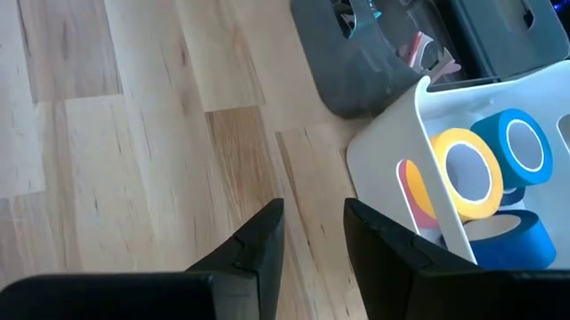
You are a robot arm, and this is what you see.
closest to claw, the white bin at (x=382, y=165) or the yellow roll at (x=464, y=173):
the white bin
